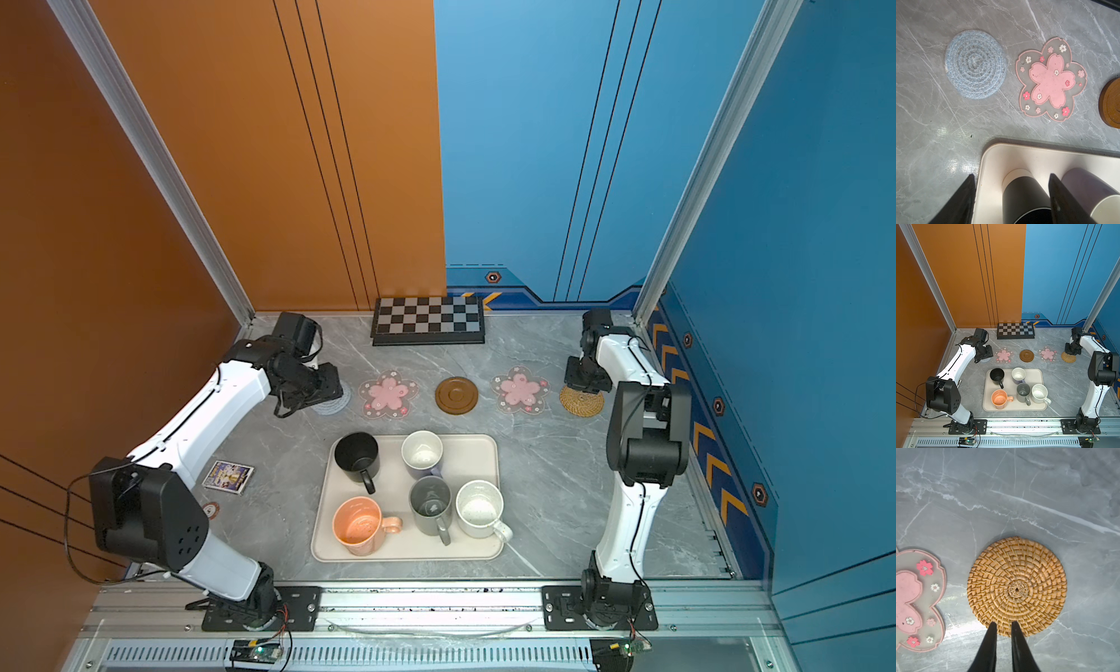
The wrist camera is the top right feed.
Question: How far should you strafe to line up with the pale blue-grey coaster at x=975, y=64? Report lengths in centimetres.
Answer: 6.1 cm left

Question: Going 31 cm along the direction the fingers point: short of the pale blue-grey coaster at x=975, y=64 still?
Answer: nope

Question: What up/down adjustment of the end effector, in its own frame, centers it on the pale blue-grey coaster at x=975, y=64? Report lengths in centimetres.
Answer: 5.6 cm up

